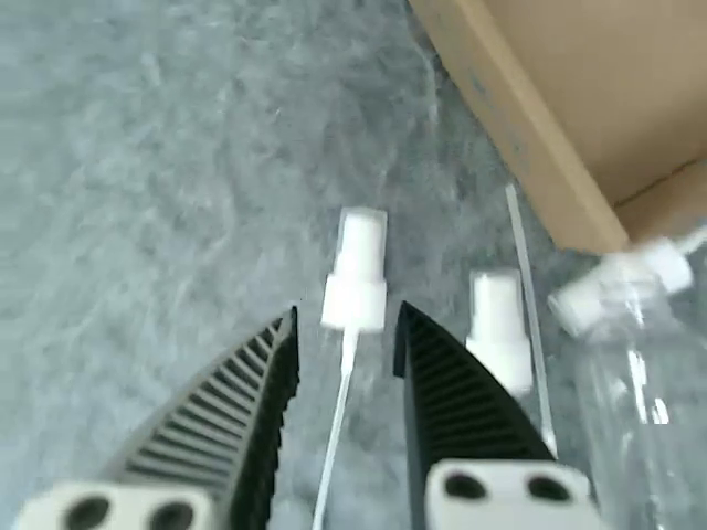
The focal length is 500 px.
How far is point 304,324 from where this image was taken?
0.196m

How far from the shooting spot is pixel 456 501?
0.071m

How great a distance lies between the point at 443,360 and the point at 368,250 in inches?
3.33

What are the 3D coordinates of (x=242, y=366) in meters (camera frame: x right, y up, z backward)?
(-0.023, -0.021, -0.107)

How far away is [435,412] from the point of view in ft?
0.310

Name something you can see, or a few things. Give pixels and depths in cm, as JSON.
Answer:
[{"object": "cardboard box", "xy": [519, 122], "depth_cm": 14.9}]

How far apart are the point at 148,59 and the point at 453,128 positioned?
0.400 ft

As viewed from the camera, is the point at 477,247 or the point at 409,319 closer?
the point at 409,319

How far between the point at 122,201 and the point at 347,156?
0.093m

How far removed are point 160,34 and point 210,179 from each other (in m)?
0.059

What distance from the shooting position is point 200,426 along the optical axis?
3.55 inches

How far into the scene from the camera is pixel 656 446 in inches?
7.27

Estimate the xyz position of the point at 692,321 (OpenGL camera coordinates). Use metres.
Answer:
(0.123, -0.019, -0.180)

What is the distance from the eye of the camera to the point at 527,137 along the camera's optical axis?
0.151 meters

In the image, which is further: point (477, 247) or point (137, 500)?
point (477, 247)

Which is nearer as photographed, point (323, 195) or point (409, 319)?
point (409, 319)

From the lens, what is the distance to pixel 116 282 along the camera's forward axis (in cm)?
20.3

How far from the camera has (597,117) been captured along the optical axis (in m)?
0.185
